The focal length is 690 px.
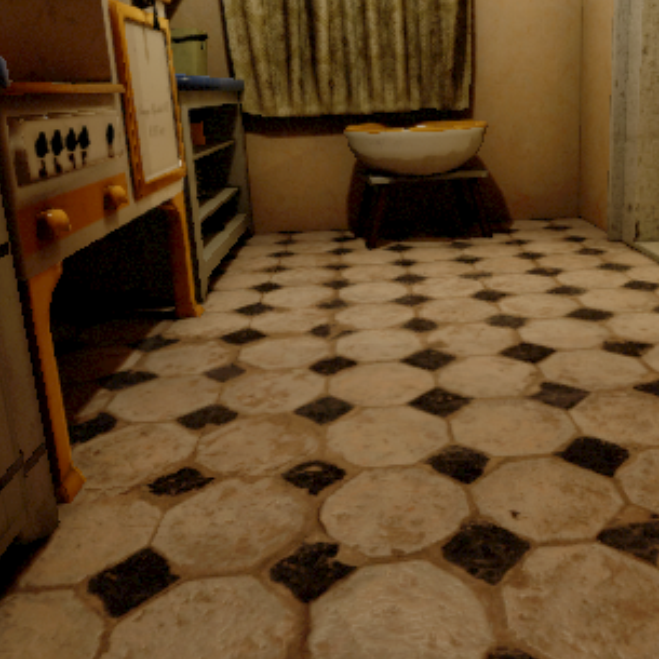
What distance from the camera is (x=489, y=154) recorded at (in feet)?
11.9

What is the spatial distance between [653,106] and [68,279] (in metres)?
2.43

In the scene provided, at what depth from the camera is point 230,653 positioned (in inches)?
40.3

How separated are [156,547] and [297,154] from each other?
275 centimetres

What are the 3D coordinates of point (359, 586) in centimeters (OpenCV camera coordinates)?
(6, 39, 111)

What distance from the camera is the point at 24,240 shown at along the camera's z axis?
4.24 feet

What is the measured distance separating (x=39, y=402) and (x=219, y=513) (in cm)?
39

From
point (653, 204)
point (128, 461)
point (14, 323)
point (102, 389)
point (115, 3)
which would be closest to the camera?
point (14, 323)

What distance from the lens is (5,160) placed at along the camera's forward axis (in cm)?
123

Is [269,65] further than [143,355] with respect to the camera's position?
Yes

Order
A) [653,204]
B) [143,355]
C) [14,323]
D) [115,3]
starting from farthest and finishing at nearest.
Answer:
[653,204] > [143,355] > [115,3] > [14,323]

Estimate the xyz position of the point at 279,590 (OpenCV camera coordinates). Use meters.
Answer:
(-0.07, 0.39, 1.13)

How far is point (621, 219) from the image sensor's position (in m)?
3.04

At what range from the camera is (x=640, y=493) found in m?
1.25

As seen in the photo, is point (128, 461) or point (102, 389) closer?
point (128, 461)

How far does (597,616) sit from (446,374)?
89 centimetres

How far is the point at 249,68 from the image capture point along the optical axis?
136 inches

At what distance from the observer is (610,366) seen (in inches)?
70.2

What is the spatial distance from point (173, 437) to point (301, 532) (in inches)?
19.6

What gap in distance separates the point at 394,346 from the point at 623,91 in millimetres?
1759

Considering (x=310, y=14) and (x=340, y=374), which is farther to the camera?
(x=310, y=14)

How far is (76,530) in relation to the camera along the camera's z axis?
1.34 metres

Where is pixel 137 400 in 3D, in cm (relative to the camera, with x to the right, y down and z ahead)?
(-47, 17, 185)
